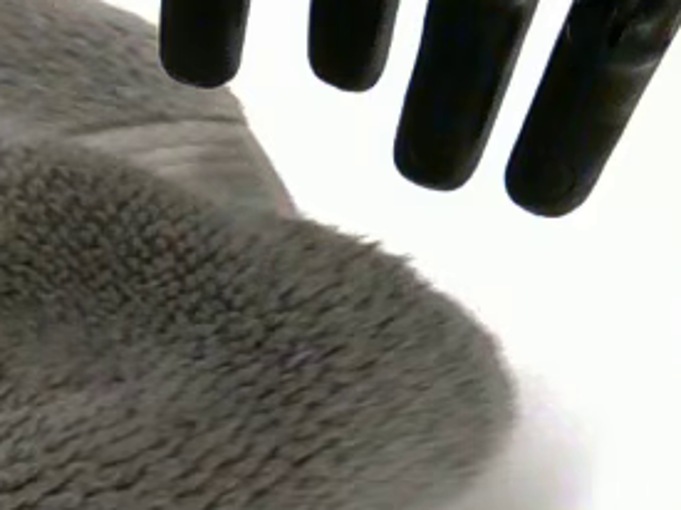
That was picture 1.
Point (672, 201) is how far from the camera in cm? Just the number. 32.5
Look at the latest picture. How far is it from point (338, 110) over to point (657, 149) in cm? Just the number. 12.0
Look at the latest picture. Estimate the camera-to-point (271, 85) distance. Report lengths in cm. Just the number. 31.1
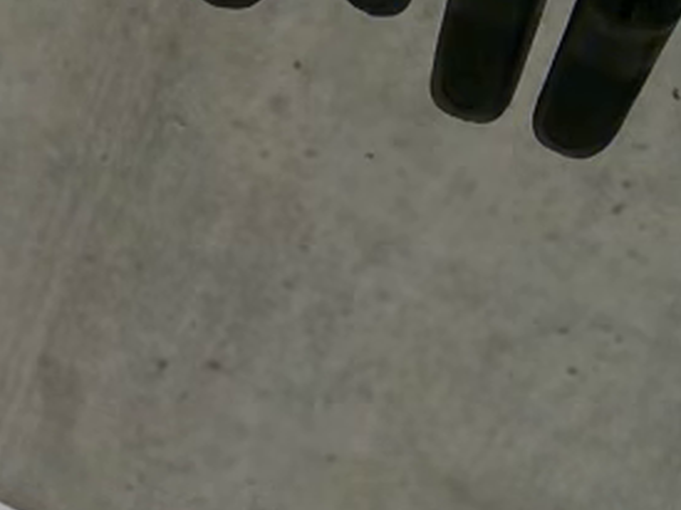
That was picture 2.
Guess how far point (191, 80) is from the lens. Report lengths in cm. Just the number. 68.2
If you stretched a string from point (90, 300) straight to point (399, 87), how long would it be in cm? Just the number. 26.1
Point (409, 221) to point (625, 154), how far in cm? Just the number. 13.8
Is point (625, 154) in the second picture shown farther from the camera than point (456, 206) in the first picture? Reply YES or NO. YES
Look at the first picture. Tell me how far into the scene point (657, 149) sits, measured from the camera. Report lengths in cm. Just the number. 36.0
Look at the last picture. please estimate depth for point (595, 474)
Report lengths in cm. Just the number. 66.2
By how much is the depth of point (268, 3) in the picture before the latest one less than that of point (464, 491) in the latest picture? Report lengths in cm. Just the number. 29.8
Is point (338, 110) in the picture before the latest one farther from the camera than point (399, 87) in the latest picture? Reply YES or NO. NO
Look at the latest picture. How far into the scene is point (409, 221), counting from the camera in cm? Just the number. 66.9
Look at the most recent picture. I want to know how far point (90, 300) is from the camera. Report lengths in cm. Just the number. 69.6
